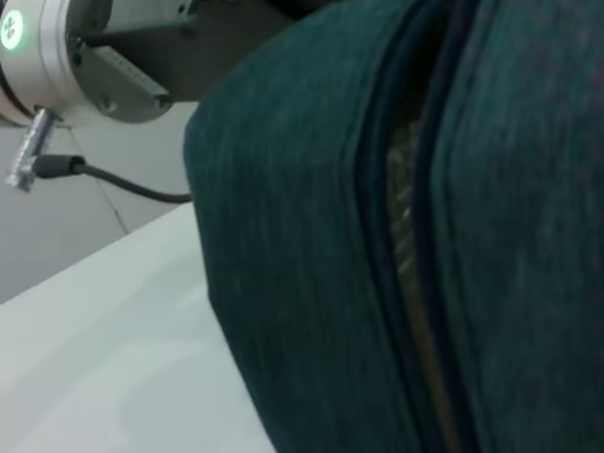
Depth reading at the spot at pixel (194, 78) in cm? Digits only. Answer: 34.3
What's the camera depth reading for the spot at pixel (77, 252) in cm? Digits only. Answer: 141.2
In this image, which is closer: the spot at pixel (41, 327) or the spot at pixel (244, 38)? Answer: spot at pixel (244, 38)
